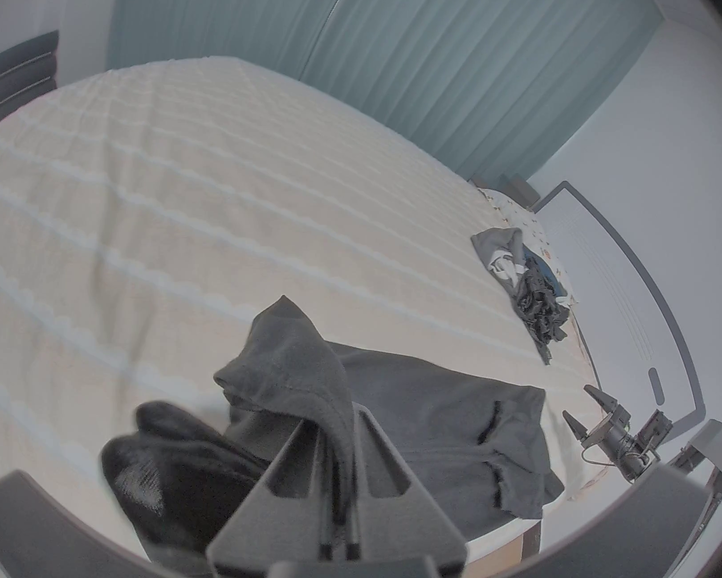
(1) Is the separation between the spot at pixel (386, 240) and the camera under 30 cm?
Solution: no
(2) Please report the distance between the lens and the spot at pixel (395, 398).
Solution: The depth is 20.2 cm.
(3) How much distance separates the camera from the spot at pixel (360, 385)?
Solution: About 19.3 cm from the camera.
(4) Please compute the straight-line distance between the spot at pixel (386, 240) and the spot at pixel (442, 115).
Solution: Somewhere around 138.5 cm.
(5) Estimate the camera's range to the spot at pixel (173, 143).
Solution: Roughly 23.4 cm.
